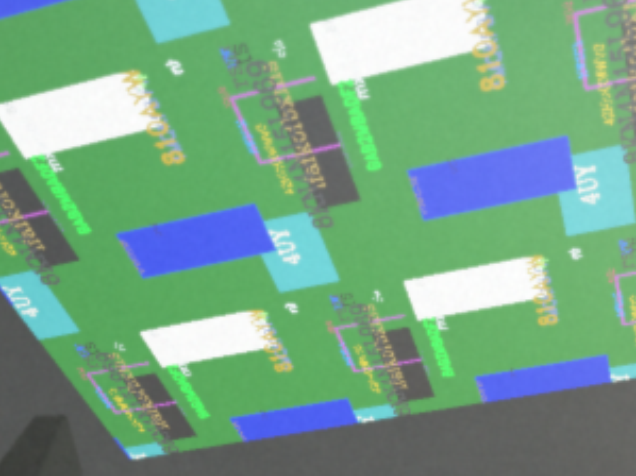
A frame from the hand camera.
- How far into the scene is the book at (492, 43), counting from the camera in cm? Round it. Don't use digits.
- sixteen centimetres
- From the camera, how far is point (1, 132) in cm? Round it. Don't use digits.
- eighteen centimetres
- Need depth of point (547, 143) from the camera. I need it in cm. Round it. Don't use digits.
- seventeen centimetres
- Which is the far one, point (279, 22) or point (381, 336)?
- point (381, 336)
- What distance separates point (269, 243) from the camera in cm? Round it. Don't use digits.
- twenty centimetres
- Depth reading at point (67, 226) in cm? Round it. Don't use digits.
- twenty centimetres
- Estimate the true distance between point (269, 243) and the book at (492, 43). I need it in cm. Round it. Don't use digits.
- seven centimetres
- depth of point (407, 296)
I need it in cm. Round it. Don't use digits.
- twenty-one centimetres
